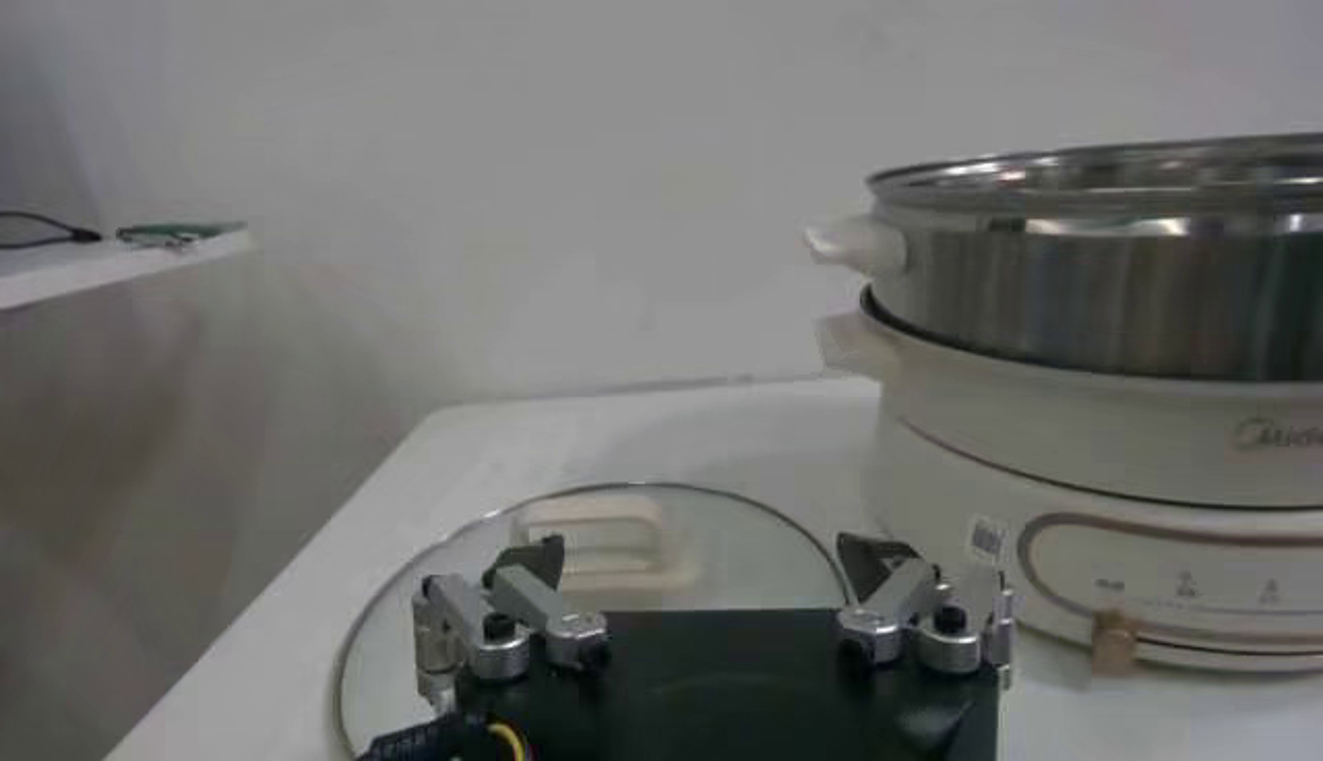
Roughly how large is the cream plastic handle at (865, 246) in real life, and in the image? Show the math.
Actual size ≈ 4.6 cm
Edge pixels: (812, 257), (901, 240)
Apparent size = √((901 - 812)² + (257 - 240)²) = 91 px
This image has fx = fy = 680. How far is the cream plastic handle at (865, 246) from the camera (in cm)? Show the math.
Distance from the camera = focal length · actual size / apparent size = 680 · 4.6 / 91 = 34.4 cm
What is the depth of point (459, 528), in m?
0.497
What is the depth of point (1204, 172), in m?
0.432
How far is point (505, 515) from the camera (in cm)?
50.8
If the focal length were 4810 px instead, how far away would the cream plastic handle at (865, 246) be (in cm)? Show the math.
Distance from the camera = focal length · actual size / apparent size = 4810 · 4.6 / 91 = 243.1 cm
